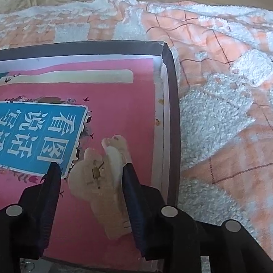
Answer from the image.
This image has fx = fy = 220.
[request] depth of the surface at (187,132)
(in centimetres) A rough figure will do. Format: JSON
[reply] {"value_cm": 19}
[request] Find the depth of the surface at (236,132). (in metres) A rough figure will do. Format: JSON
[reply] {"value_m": 0.19}
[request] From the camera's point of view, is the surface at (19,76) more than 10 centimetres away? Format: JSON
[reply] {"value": true}
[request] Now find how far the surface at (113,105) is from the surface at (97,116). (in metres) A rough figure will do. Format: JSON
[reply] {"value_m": 0.02}
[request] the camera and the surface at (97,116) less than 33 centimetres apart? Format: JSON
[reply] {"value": true}
